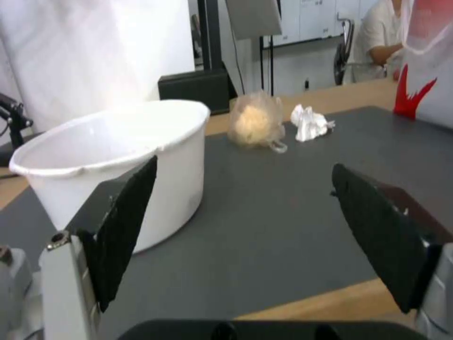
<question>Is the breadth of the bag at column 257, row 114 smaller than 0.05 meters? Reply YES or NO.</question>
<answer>NO</answer>
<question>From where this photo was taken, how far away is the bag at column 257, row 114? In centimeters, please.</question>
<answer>43.5</answer>
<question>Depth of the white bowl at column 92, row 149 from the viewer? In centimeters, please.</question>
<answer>35.8</answer>
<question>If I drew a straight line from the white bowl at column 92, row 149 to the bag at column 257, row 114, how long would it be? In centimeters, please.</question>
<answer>28.6</answer>
